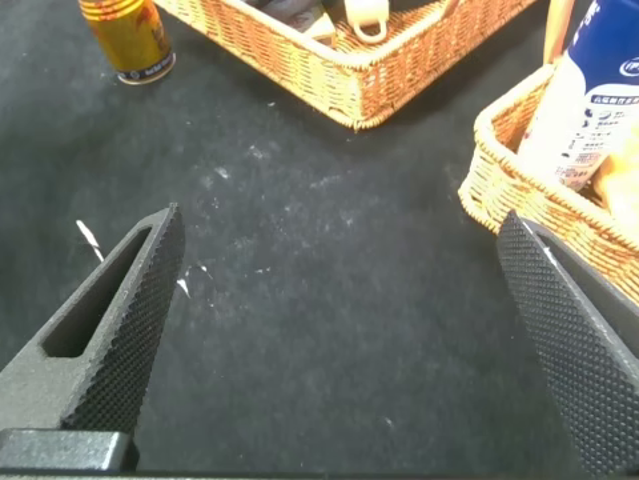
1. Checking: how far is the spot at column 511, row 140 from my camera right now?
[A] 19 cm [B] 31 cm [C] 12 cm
[B]
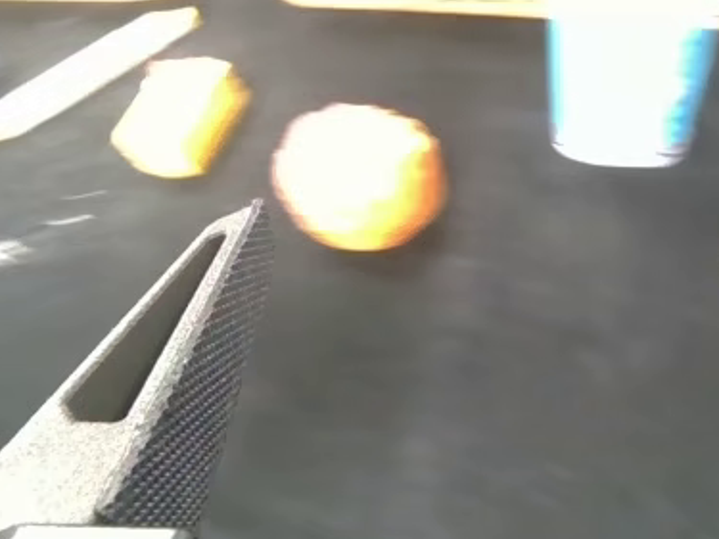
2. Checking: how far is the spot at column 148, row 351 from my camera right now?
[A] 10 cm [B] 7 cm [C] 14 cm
[A]
